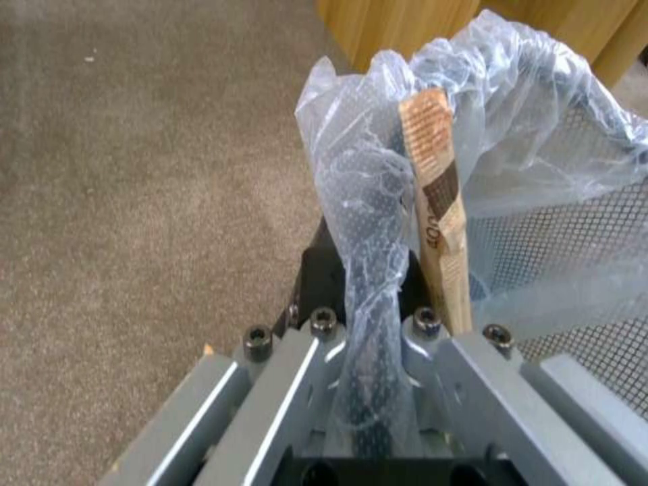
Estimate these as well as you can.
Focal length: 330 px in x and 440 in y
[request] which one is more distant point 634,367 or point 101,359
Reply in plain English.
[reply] Point 101,359 is the more distant one.
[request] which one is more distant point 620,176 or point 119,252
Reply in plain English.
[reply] Point 119,252 is the more distant one.
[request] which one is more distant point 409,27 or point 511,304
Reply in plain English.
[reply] Point 409,27 is the more distant one.
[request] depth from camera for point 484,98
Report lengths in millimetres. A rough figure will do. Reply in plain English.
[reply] About 130 mm.
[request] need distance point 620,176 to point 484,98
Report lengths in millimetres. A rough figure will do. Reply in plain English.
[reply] That's roughly 101 mm.
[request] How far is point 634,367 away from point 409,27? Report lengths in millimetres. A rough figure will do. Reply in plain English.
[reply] They're about 516 mm apart.
